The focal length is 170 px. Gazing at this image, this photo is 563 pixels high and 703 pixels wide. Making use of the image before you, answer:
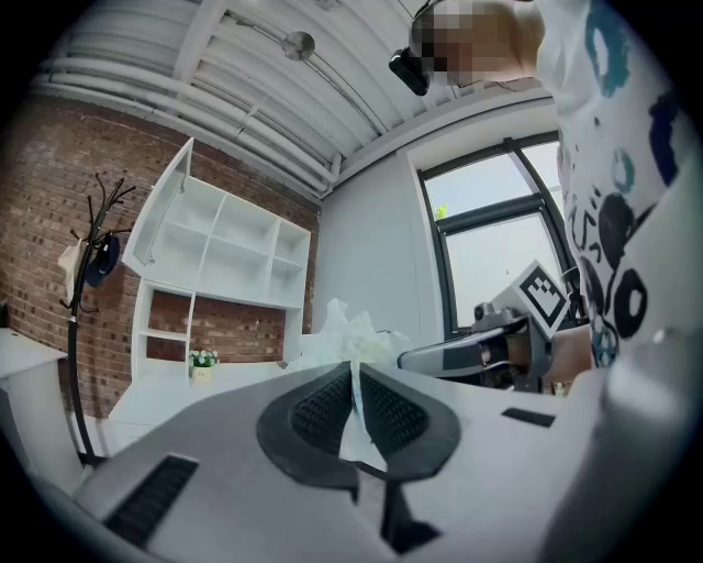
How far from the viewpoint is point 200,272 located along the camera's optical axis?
71.9cm

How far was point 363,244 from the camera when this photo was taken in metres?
1.394

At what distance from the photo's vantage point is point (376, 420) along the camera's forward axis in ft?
0.274

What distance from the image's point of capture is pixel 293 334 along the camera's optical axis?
47.09 inches

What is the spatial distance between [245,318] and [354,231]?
1.180 m

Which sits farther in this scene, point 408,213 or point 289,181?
point 289,181

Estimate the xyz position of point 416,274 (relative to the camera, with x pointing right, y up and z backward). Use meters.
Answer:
(0.421, 0.043, -1.013)

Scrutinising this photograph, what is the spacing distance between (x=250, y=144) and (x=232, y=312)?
1389mm

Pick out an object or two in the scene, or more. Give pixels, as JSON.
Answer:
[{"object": "pack", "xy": [345, 327]}]

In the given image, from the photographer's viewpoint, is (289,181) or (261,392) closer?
(261,392)

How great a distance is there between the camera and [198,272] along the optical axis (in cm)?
70.9

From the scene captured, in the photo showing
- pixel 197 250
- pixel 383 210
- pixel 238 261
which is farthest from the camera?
pixel 383 210

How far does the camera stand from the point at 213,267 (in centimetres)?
95.2

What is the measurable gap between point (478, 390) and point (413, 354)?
0.314 ft

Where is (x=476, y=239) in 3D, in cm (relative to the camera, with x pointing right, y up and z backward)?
(94.7, 31.7, -105.9)

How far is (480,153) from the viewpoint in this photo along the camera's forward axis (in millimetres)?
1079

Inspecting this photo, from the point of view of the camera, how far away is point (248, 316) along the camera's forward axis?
3.774ft

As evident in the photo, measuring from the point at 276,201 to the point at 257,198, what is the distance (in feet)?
0.654
